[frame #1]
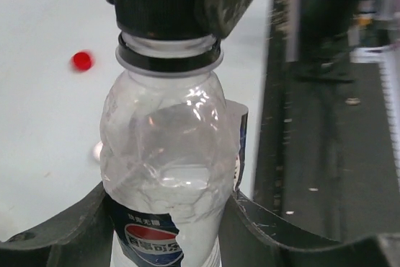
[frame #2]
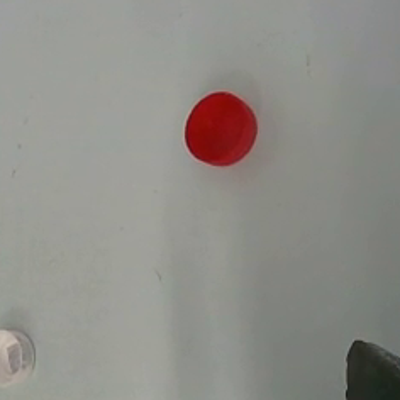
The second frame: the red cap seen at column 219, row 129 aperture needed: 3.3 centimetres.
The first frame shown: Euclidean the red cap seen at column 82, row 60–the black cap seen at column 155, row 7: 39.0 centimetres.
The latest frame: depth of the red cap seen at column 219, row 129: 29.6 centimetres.
